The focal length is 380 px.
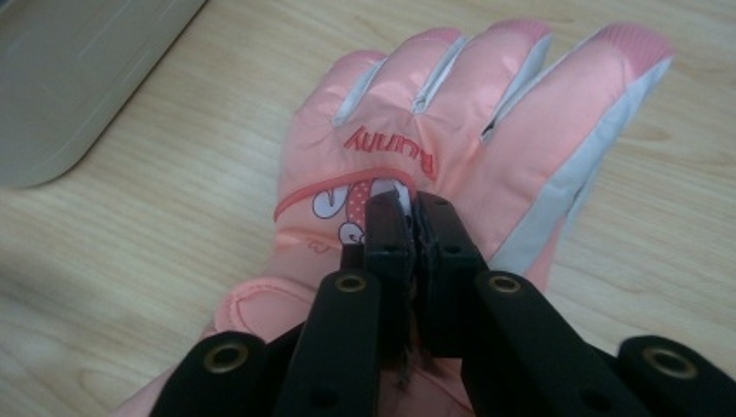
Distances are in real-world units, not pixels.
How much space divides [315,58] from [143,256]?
137 millimetres

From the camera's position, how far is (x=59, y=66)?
0.498ft

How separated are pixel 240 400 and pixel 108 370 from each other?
0.143 metres

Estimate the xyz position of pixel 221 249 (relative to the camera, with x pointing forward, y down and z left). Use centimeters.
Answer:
(17.2, 1.9, 6.7)

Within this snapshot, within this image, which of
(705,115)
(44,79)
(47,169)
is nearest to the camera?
(44,79)

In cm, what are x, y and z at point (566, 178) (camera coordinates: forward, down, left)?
(10.4, -0.8, -5.5)

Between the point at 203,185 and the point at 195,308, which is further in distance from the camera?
the point at 203,185

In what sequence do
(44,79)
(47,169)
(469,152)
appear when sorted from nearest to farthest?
(469,152), (44,79), (47,169)

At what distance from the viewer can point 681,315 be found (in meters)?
0.172

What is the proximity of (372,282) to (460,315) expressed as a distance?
0.069ft

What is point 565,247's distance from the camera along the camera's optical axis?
18.2 centimetres

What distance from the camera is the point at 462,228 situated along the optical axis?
0.087 meters

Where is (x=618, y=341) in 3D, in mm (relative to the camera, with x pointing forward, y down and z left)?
(166, 59, -112)

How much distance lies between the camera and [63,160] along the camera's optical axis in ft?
0.569

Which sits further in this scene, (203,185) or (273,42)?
(273,42)

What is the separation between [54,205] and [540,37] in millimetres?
217

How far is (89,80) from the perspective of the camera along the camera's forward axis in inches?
6.59

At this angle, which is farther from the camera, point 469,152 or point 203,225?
point 203,225

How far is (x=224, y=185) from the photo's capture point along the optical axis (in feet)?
0.603

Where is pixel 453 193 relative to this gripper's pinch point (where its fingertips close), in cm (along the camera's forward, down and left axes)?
(0.8, -1.1, -1.9)

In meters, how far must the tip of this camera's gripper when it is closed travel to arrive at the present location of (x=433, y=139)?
0.032

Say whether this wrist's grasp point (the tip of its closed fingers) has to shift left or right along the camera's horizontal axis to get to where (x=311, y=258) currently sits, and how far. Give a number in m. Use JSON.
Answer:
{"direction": "left", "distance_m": 0.025}

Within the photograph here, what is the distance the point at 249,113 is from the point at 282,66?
0.035 metres

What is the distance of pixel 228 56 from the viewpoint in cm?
21.3

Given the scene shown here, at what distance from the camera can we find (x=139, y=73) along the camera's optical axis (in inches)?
7.67

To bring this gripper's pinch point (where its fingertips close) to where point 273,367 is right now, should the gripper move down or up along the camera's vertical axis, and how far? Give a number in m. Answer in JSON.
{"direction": "down", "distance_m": 0.018}

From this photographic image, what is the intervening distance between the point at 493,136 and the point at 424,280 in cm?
5.7
